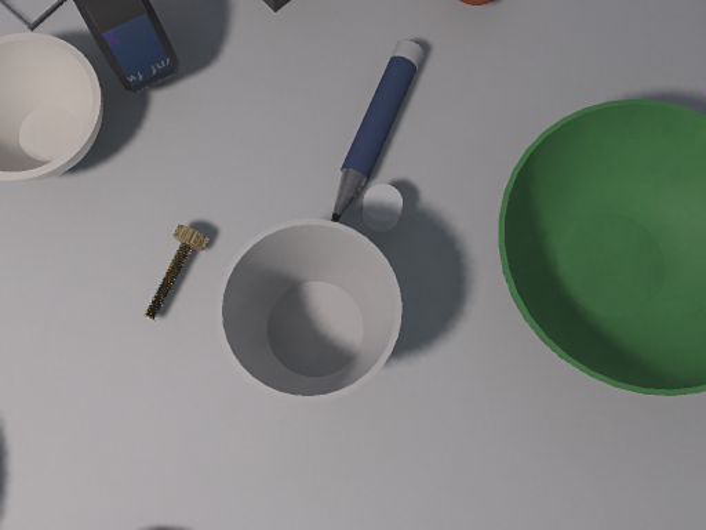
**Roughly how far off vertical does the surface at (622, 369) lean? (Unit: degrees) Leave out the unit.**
32

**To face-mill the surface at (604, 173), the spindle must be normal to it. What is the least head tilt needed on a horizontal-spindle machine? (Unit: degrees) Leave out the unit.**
47

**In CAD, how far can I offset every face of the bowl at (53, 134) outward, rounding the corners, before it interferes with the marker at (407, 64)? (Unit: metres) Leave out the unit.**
0.139

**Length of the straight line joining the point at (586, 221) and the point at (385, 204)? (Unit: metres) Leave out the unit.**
0.123

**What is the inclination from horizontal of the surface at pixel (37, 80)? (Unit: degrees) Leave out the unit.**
53

